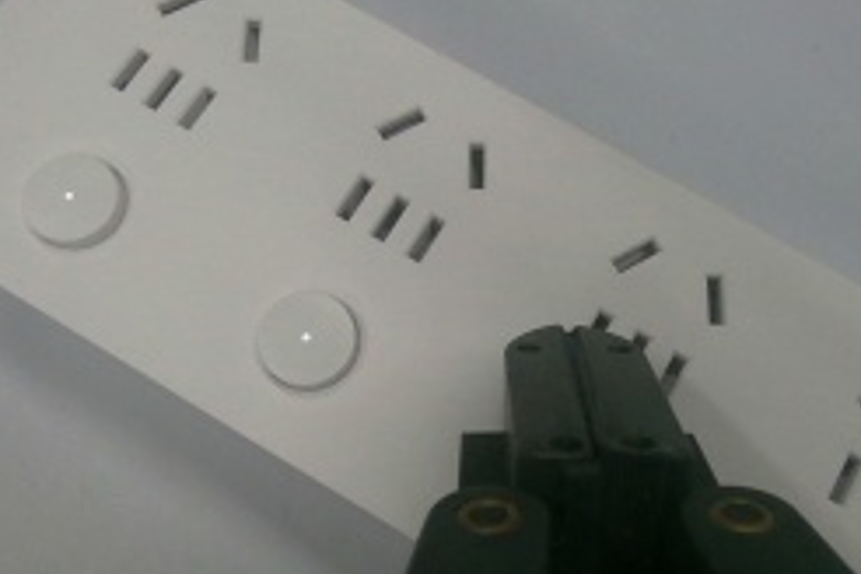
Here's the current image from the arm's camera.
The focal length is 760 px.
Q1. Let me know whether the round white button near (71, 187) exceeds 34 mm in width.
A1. no

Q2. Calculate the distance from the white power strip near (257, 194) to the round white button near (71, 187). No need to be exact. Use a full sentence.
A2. The straight-line distance between the white power strip near (257, 194) and the round white button near (71, 187) is 27 mm.

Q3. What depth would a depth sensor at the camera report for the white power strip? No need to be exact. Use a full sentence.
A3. The white power strip sits 114 mm from the camera.

